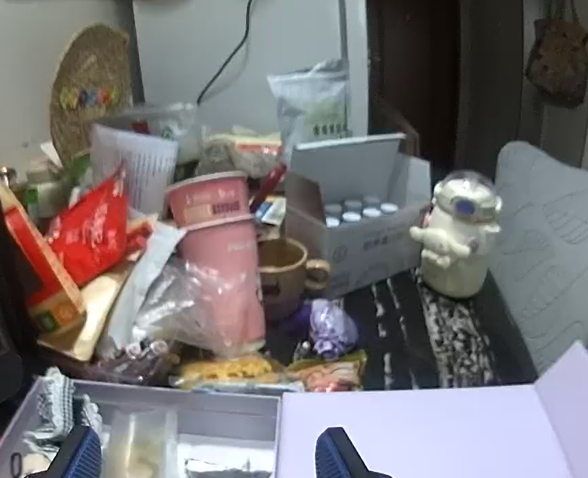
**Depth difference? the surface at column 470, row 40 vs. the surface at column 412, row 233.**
2.539 m.

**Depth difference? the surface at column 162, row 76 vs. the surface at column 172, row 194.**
0.489 m.

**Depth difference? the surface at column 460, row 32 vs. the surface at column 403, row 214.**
2.537 m.

